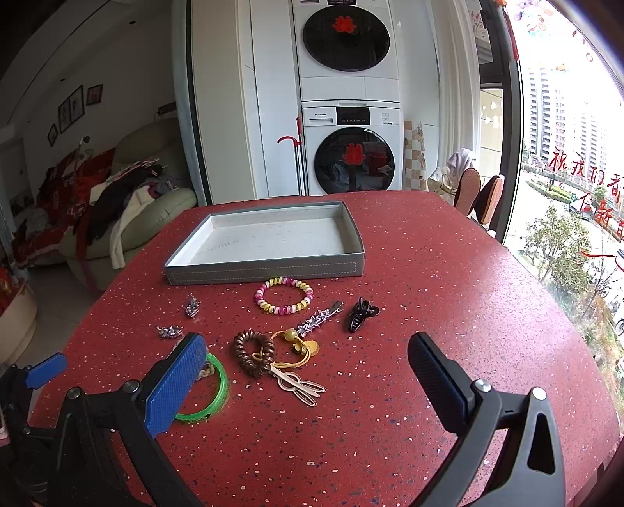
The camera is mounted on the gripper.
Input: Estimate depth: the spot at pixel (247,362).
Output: The spot at pixel (247,362) lies at roughly 0.206 meters from the camera.
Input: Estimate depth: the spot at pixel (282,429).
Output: The spot at pixel (282,429) lies at roughly 0.159 meters from the camera.
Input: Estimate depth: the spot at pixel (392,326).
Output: The spot at pixel (392,326) lies at roughly 0.241 meters from the camera.
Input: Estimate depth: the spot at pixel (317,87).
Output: The spot at pixel (317,87) lies at roughly 1.078 meters from the camera.
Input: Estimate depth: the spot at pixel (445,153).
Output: The spot at pixel (445,153) lies at roughly 1.091 meters from the camera.
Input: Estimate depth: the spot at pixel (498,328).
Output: The spot at pixel (498,328) lies at roughly 0.209 meters from the camera.
